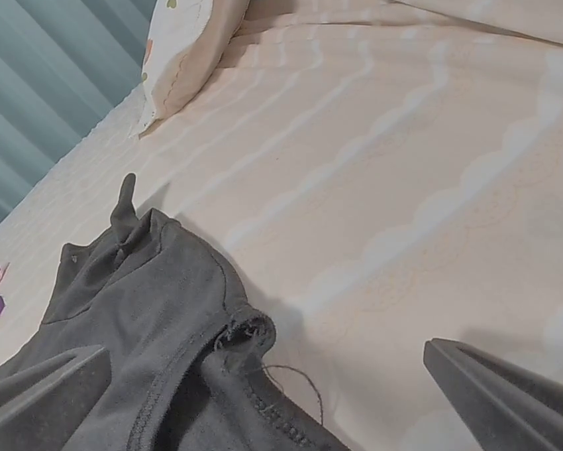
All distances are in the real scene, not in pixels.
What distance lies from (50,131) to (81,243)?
131.1 centimetres

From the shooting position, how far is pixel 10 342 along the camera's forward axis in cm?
32.8

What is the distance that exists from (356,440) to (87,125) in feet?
5.308

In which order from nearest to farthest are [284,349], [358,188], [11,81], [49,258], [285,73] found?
[284,349] → [358,188] → [285,73] → [49,258] → [11,81]

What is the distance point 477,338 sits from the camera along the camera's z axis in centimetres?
10.8

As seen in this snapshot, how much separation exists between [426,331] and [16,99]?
1.705 metres

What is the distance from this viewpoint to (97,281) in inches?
10.02

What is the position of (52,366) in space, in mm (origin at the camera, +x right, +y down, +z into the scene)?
(-56, 37, 73)

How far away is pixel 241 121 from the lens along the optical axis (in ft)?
1.084

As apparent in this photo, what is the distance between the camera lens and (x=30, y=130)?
127.7 cm

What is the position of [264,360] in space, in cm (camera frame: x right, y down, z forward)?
(-0.7, 6.0, 15.0)

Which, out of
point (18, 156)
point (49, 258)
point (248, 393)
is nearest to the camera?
point (248, 393)

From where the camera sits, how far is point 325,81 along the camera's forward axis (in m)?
0.284

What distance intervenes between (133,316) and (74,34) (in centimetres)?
145.5

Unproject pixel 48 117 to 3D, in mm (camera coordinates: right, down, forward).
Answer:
(-1039, -455, 1276)

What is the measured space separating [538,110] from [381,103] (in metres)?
0.103

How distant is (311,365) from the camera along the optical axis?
0.444 feet

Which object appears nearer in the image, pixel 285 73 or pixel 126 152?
pixel 285 73

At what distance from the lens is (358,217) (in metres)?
0.173

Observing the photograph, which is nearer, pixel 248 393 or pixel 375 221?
pixel 248 393

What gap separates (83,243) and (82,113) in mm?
1260

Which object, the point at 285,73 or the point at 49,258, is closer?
the point at 285,73

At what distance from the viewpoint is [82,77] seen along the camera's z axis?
1.236 meters
